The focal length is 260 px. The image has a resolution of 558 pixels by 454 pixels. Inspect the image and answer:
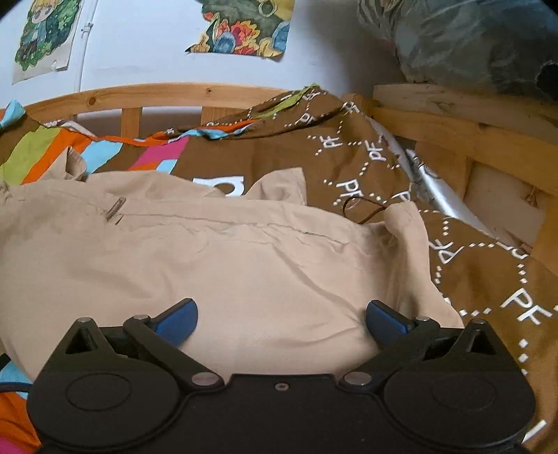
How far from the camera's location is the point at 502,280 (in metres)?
0.136

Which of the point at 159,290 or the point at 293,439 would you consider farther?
the point at 159,290

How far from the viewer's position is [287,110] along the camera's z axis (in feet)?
1.432

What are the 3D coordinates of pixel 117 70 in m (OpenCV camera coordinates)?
(-0.412, -0.422, 0.454)

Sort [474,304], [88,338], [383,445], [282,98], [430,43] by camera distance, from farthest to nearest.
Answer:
[282,98], [430,43], [474,304], [88,338], [383,445]

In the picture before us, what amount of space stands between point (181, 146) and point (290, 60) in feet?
1.163

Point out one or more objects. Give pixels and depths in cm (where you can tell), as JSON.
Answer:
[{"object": "wooden bed rail", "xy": [167, 94], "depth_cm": 46.2}, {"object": "brown printed cover", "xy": [366, 163], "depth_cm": 31.4}, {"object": "short metal zip", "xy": [115, 208]}]

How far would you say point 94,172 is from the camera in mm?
353

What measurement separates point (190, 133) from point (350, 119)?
12.12 inches

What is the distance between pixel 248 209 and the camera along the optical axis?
21.8cm

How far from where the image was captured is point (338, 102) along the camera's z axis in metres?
0.383

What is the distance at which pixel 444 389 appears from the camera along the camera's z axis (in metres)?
0.046

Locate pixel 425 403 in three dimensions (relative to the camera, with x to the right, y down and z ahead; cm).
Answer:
(3.2, 3.6, 4.3)

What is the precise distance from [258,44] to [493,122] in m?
0.533

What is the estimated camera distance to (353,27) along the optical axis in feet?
1.662

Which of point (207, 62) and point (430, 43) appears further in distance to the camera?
point (207, 62)

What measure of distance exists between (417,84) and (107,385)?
1.905ft

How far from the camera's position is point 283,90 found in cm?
51.3
